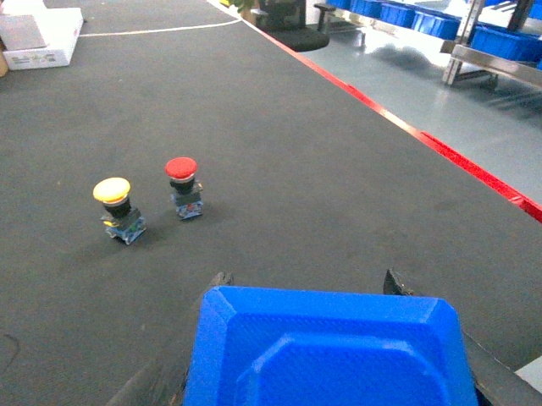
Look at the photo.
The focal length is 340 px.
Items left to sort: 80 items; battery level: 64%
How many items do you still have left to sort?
80 items

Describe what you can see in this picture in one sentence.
A blue plastic container is at the bottom of the view, in front of a dark, flat surface with a red-topped and a yellow-topped bottle-like item on it, and more blue bins stand on a metal frame at the upper right.

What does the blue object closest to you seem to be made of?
Plastic, it seems

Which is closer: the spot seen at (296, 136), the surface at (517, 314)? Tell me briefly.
the surface at (517, 314)

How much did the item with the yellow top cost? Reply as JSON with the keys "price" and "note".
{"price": null, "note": "The price can't be told from the photo."}

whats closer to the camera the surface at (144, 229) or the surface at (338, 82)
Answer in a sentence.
Pretty sure it's the surface at (144, 229).

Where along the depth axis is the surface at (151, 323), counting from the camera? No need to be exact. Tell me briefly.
35 centimeters, roughly.

